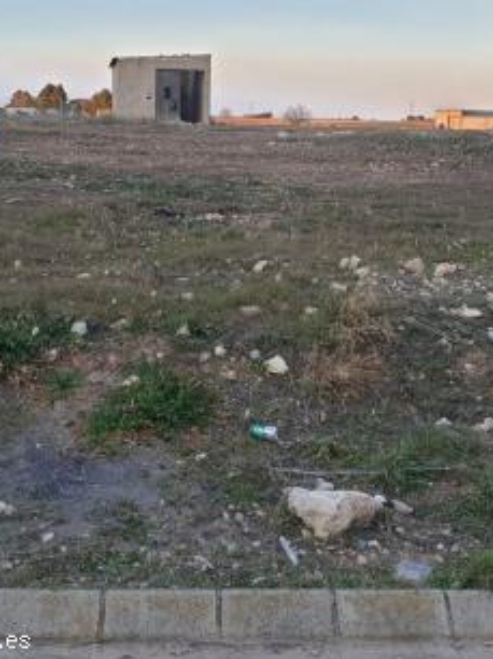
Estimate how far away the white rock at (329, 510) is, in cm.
384.2
